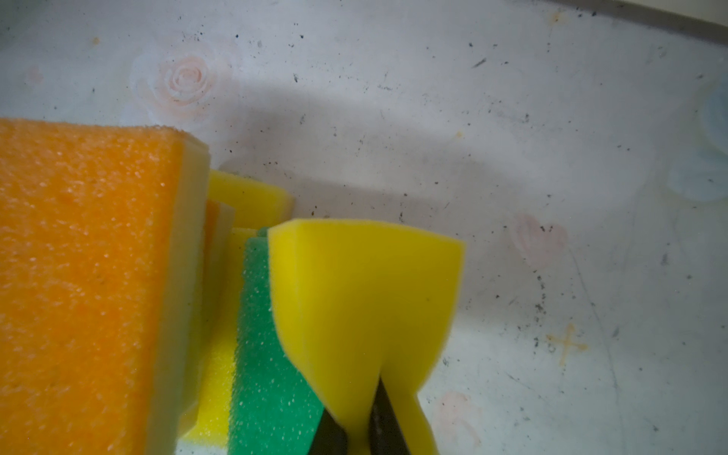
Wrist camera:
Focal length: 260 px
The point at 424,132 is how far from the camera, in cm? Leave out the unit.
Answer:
18.5
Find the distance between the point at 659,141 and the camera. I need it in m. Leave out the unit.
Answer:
0.173
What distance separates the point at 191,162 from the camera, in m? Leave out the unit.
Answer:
0.092
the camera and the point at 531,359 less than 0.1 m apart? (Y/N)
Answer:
N
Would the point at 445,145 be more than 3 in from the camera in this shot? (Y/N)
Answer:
Y
